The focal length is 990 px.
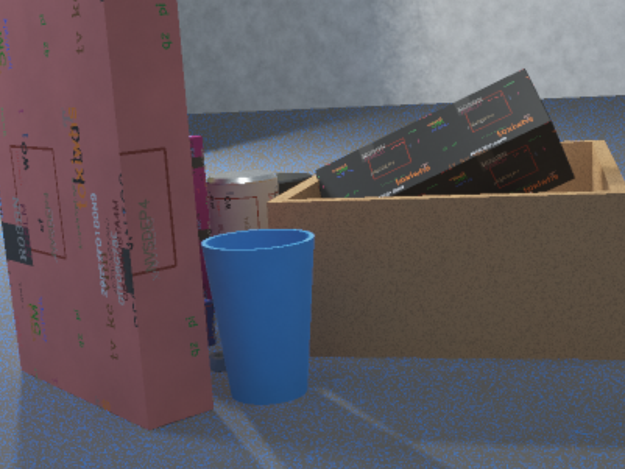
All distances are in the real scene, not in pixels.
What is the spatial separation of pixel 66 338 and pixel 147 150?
6.67 inches

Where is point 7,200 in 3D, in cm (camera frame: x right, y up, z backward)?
(-22.4, 2.5, -72.9)

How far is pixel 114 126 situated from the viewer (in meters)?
0.59

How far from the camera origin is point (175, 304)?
2.048 ft

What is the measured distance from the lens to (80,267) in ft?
2.15

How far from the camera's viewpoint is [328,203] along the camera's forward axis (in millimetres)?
727

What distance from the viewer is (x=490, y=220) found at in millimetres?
702

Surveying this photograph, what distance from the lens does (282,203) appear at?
2.413 ft

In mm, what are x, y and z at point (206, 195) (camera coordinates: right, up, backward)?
(-95, 35, -889)

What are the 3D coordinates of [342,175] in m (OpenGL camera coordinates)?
(0.025, 0.050, -0.844)

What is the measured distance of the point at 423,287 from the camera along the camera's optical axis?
722mm

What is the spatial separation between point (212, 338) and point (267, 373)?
160 mm

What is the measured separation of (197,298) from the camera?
634 mm

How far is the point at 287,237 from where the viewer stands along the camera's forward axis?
690 millimetres
